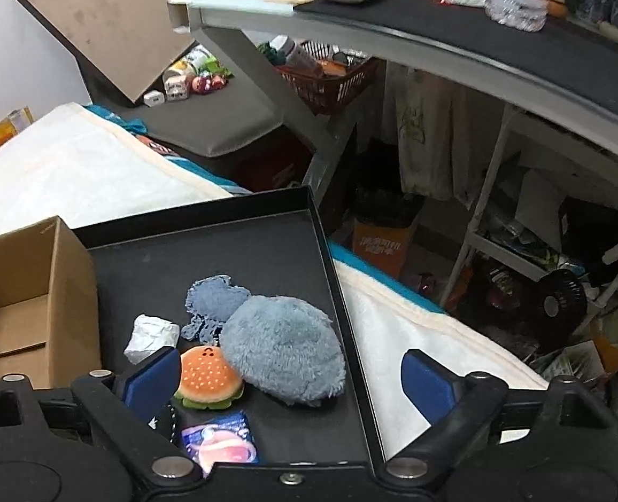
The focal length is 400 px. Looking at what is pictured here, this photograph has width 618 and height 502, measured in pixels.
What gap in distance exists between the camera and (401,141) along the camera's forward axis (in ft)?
2.184

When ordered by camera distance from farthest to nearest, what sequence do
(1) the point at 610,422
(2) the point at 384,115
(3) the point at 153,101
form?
(2) the point at 384,115 → (3) the point at 153,101 → (1) the point at 610,422

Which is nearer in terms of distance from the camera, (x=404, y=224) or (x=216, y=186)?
(x=216, y=186)

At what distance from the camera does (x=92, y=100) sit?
0.741 meters

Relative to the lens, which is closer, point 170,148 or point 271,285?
point 271,285

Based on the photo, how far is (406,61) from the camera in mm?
272

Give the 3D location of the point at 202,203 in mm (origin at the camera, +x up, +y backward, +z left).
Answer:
(52, -416, 114)

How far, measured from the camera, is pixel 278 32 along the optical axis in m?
0.330

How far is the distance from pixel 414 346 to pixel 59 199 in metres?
0.514

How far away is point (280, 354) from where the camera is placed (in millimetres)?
267

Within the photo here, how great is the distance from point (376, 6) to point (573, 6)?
0.331 m

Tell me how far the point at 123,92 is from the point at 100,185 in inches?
12.42

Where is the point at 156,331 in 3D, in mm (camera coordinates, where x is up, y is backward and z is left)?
(-69, -320, 130)

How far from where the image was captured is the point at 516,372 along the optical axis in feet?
0.991

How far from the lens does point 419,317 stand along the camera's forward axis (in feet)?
1.137

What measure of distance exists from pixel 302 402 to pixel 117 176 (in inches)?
16.57

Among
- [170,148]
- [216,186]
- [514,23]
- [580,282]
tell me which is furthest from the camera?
[170,148]

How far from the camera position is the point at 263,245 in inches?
16.40

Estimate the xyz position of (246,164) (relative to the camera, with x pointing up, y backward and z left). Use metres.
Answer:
(0.144, -0.648, 0.103)

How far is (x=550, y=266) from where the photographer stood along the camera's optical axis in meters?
0.618

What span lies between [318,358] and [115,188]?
393 millimetres

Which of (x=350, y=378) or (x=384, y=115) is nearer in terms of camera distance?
(x=350, y=378)

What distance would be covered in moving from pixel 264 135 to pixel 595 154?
0.512 metres
